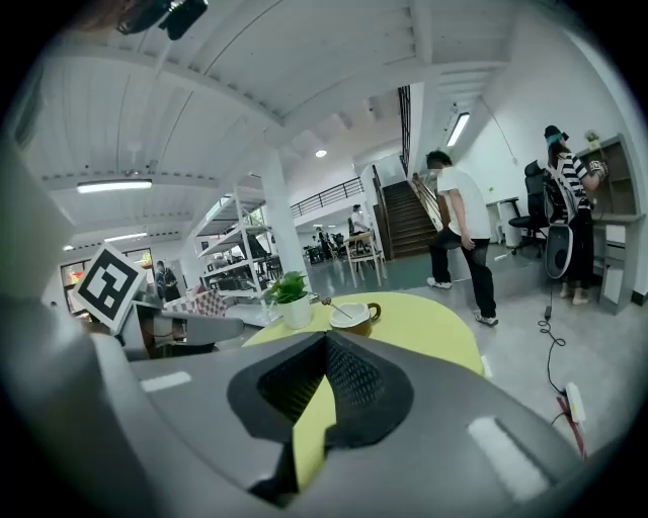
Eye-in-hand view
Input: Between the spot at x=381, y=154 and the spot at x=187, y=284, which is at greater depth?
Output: The spot at x=381, y=154.
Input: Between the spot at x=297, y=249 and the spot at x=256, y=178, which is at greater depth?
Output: The spot at x=256, y=178.
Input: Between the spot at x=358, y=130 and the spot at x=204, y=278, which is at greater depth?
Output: The spot at x=358, y=130.
